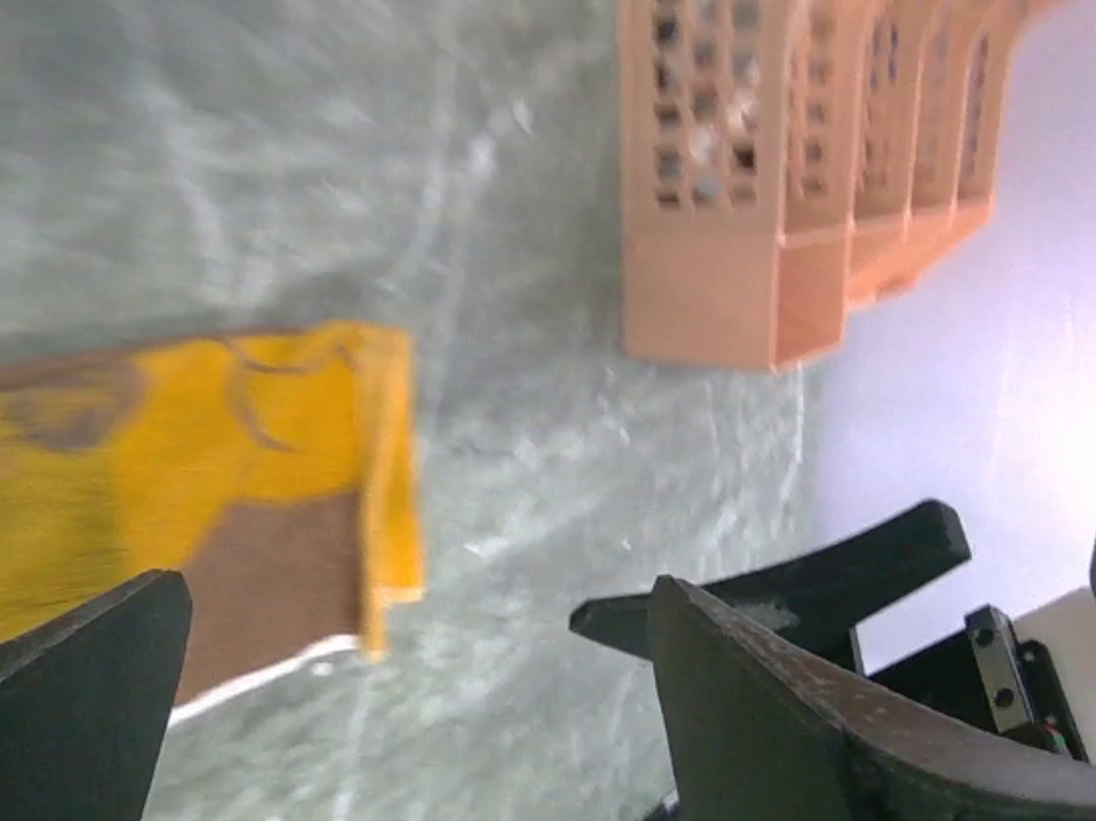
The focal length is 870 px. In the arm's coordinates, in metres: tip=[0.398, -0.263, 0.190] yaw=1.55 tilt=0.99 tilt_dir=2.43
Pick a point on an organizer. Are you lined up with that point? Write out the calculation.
Organizer: pixel (810, 111)
Where the gripper would land if lowered straight down: (71, 470)
Gap right in the image ≈ 0.339 m
Gap up in the image ≈ 0.149 m
Image right, in the arm's axes = (cos(yaw), sin(yaw)) = (cos(1.55), sin(1.55)) = (0.021, 1.000)
Image up, in the arm's axes = (-sin(yaw), cos(yaw)) = (-1.000, 0.021)
Move = gap right · image right + gap up · image up = 0.339 · (0.021, 1.000) + 0.149 · (-1.000, 0.021) = (-0.142, 0.342) m
Target = tip + move = (0.398, -0.263) + (-0.142, 0.342) = (0.256, 0.079) m
Length of the move = √((-0.142)² + 0.342²) = 0.370 m
Lined up (within 0.02 m)? 0.370 ≥ 0.02, so no
